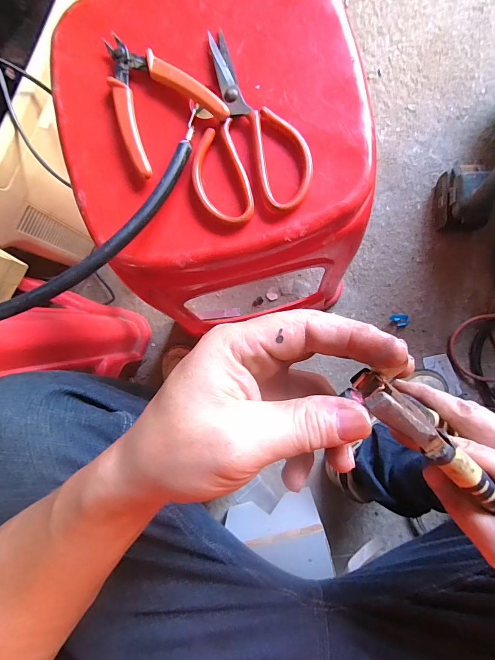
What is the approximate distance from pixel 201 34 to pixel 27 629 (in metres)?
0.444

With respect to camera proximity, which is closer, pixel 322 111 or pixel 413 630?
pixel 322 111

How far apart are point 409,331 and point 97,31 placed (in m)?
0.649

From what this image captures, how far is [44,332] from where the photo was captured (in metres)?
0.443

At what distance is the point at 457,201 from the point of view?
60.6cm

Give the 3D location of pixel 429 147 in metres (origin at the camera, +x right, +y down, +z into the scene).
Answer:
(0.372, -0.374, 0.685)

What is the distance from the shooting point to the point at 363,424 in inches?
5.71

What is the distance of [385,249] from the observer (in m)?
0.684

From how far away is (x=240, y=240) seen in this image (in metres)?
0.275

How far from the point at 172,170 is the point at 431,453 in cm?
26.3

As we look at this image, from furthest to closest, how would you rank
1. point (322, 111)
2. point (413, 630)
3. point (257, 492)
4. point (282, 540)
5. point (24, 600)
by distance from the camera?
point (257, 492), point (282, 540), point (413, 630), point (322, 111), point (24, 600)

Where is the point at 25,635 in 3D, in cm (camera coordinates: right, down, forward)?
(-13.2, 18.1, 19.9)

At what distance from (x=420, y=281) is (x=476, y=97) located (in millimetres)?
395

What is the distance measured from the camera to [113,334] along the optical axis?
1.936 ft

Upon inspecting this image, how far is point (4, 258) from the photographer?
10.32 inches

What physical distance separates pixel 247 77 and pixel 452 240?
568mm

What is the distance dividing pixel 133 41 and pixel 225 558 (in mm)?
474

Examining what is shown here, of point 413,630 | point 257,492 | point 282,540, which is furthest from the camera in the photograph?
point 257,492

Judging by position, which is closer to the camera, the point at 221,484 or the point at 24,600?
the point at 221,484

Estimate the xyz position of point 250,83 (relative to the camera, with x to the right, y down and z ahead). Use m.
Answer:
(0.003, -0.204, 0.278)

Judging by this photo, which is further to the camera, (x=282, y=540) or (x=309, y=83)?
(x=282, y=540)

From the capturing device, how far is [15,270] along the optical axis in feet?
0.895

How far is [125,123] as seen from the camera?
0.895 ft
